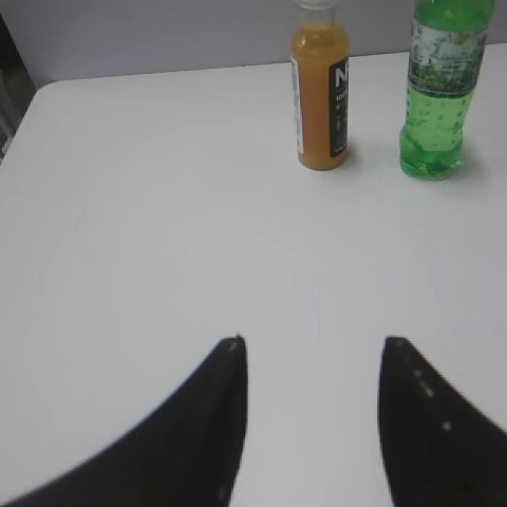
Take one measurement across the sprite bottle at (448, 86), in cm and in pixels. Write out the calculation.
Actual span ≈ 5.2 cm
Opposite edges: (408, 79), (472, 91)
Span in pixels = √((472 − 408)² + (91 − 79)²) = 65 px
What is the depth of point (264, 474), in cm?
30.8
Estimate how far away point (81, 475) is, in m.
0.068
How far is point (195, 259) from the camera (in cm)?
42.5
